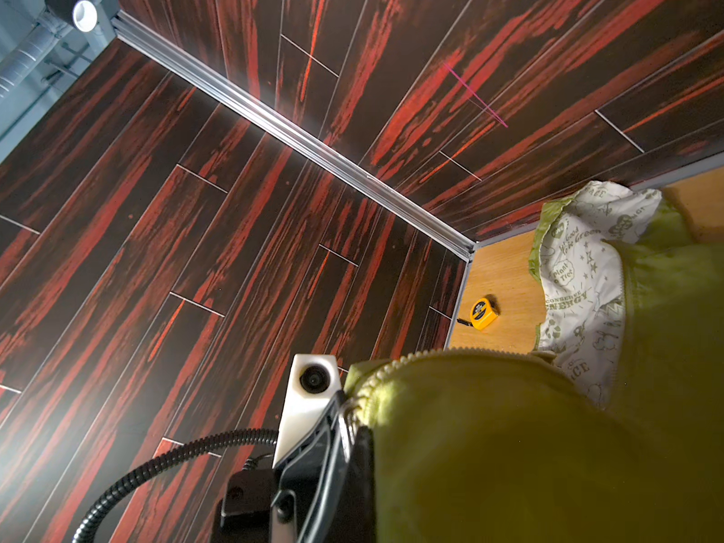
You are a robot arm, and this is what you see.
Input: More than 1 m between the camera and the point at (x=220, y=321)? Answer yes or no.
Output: no
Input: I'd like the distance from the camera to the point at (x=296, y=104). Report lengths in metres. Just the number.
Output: 0.659
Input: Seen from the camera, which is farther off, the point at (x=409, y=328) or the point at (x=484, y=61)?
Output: point at (x=409, y=328)
